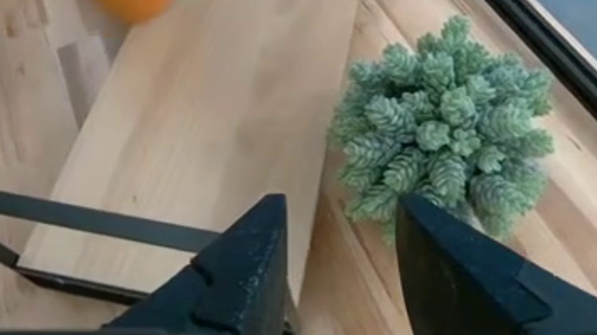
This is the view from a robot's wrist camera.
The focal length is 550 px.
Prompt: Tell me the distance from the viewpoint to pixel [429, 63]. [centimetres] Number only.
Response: 33.0

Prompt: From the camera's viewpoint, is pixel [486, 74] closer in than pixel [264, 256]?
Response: No.

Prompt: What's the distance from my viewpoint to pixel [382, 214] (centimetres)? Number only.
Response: 33.4

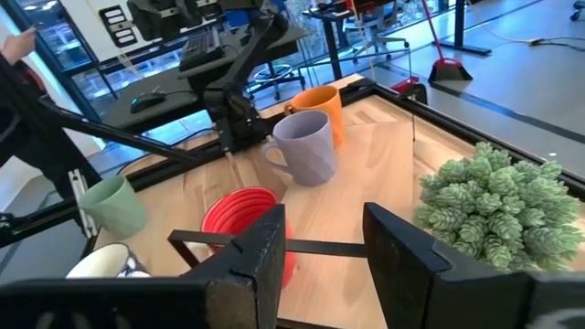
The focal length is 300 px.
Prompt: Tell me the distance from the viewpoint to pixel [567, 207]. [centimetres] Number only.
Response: 26.0

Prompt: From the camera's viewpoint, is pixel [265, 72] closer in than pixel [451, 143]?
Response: No.

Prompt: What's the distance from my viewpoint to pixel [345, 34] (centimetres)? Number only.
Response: 337.9

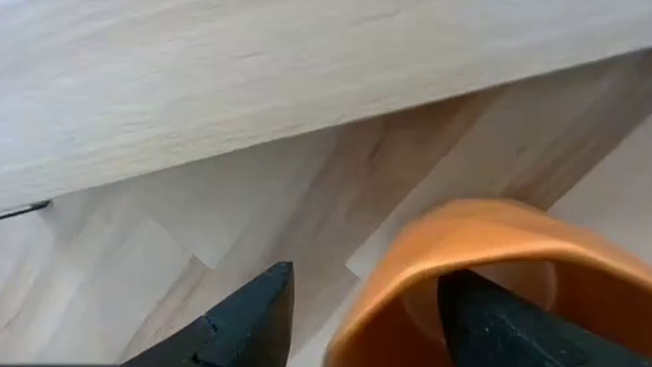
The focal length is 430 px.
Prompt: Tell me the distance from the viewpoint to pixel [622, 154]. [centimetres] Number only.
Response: 15.6

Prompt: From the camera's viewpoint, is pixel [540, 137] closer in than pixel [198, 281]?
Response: Yes.

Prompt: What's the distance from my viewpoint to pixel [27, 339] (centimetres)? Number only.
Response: 23.8

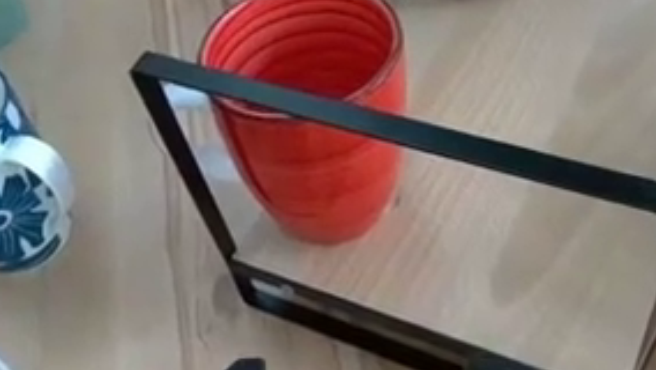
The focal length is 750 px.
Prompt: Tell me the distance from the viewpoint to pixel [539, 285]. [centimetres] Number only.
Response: 35.1

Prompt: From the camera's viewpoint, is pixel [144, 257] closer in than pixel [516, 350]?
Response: No.

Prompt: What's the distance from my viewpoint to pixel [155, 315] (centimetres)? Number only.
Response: 42.0

